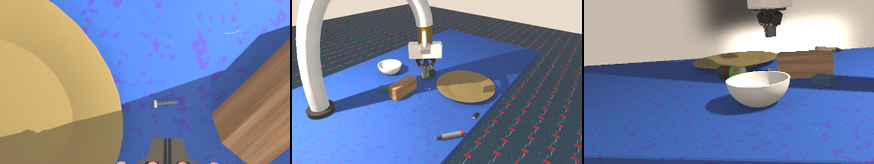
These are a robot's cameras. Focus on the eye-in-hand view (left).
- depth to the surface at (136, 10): 20.0 centimetres
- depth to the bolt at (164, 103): 21.6 centimetres
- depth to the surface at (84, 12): 20.6 centimetres
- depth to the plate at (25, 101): 23.3 centimetres
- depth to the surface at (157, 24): 20.1 centimetres
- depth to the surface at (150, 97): 22.1 centimetres
